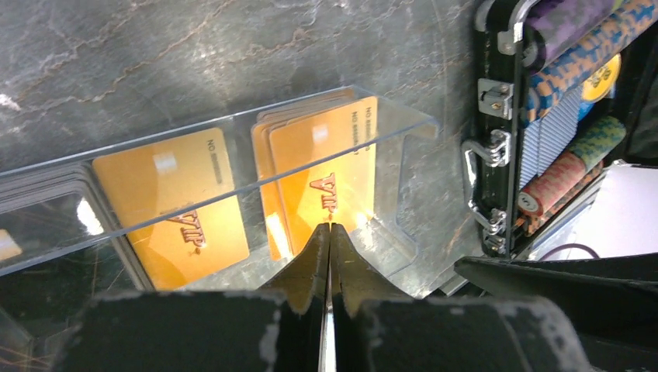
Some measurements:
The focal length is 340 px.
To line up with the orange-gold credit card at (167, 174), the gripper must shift left.
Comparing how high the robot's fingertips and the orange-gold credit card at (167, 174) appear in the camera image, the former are lower.
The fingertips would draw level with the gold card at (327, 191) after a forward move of 4.0 cm.
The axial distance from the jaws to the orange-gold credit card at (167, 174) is 2.2 cm.
